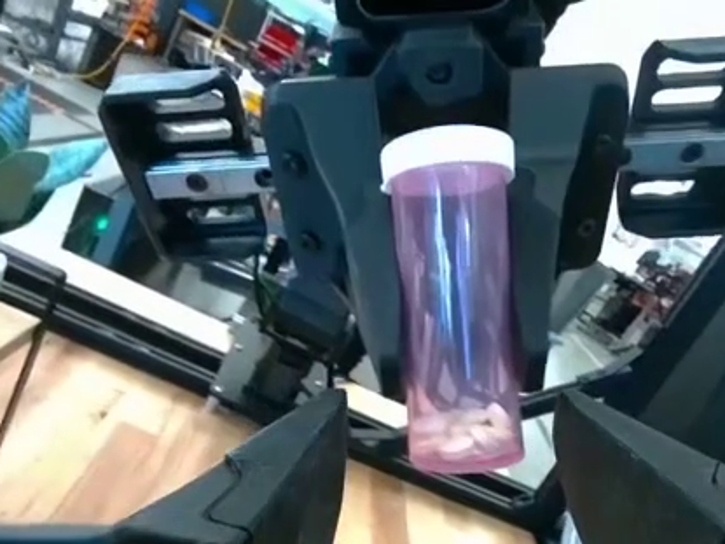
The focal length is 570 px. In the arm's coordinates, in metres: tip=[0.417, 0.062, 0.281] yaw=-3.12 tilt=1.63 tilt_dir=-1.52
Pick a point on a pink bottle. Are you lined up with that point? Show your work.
Pink bottle: at (448, 165)
Where the gripper would land if lowered vertically: (462, 418)
Offset right in the image ≈ -0.025 m
Offset up in the image ≈ 0.011 m
Image right, in the arm's axes = (cos(yaw), sin(yaw)) = (cos(-3.12), sin(-3.12)) = (-1.000, -0.022)
Image up, in the arm's axes = (-sin(yaw), cos(yaw)) = (0.022, -1.000)
Move = offset right × image right + offset up × image up = -0.025 × (-1.000, -0.022) + 0.011 × (0.022, -1.000) = (0.025, -0.010) m
Target = tip + move = (0.417, 0.062) + (0.025, -0.010) = (0.442, 0.052) m
Length of the move = √(0.025² + (-0.010)²) = 0.027 m
Lined up (within 0.02 m)? 0.027 ≥ 0.02, so no
